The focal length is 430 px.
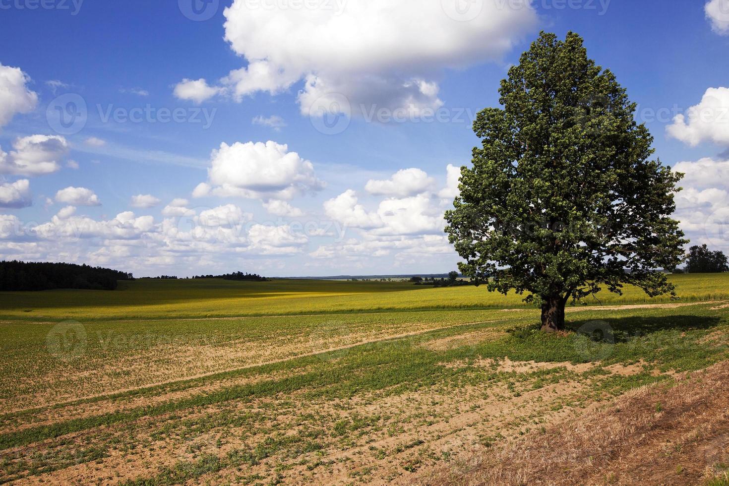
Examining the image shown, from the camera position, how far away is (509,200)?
2550 cm

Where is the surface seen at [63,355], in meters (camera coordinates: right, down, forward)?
(-25.32, 9.48, 36.38)

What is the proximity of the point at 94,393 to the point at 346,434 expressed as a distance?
55.8 feet

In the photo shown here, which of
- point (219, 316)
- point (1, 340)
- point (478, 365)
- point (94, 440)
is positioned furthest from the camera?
point (219, 316)

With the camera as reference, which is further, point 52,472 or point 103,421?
point 103,421

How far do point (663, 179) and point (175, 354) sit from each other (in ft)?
120

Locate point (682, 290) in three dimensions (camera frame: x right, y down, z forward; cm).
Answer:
(3952, 589, 5384)

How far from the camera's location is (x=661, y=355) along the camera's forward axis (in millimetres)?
21734

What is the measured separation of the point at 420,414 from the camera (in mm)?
16781

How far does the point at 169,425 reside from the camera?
17703mm

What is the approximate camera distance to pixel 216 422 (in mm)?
17625

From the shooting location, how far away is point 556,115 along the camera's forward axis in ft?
85.6

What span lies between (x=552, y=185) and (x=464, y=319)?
73.0 feet

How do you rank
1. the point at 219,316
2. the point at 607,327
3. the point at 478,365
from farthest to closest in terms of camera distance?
the point at 219,316 > the point at 607,327 > the point at 478,365

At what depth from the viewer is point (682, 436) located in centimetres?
1070

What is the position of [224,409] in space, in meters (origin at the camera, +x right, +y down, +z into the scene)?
(-6.30, 7.48, 19.45)

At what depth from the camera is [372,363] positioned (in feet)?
86.5

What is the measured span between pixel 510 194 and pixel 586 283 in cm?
756

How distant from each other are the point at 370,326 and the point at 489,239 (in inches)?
828

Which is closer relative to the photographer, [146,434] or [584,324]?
[146,434]

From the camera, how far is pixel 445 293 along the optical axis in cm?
7556

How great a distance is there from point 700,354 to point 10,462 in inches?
1150

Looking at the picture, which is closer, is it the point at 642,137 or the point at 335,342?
the point at 642,137
